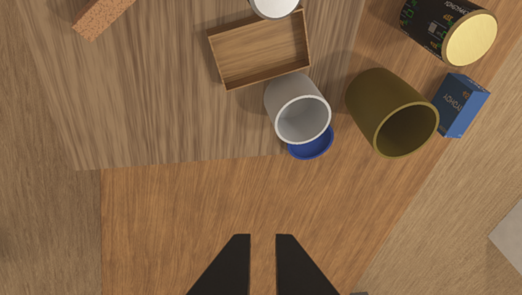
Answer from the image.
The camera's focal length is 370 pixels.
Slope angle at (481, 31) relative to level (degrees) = 0
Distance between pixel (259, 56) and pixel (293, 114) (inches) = 4.7
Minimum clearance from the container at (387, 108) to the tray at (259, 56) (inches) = 3.5
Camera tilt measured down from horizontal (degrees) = 49
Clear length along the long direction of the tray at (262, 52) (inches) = 4.8
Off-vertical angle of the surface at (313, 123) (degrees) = 0
